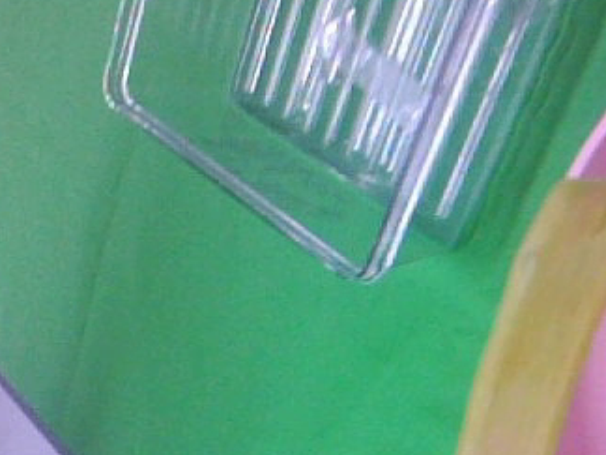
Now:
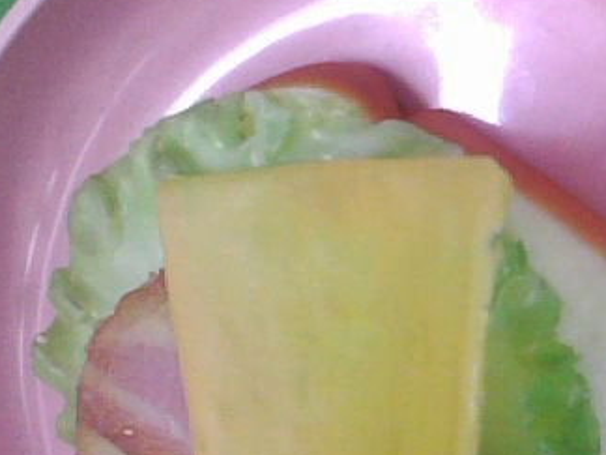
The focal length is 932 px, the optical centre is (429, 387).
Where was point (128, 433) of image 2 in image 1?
out of view
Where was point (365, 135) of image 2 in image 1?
out of view
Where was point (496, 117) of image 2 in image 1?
out of view
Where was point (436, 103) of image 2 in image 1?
out of view
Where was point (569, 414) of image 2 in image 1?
out of view
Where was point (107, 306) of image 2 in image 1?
out of view
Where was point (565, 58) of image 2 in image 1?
out of view
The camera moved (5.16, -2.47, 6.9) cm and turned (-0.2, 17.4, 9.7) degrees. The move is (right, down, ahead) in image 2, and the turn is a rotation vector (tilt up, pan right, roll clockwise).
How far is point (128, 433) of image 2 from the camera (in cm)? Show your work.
Match in image 1: out of view, so can't triangulate
Estimated depth ≈ 18.7 cm
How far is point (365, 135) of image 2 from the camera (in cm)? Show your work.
Match in image 1: out of view, so can't triangulate
Estimated depth ≈ 16.1 cm
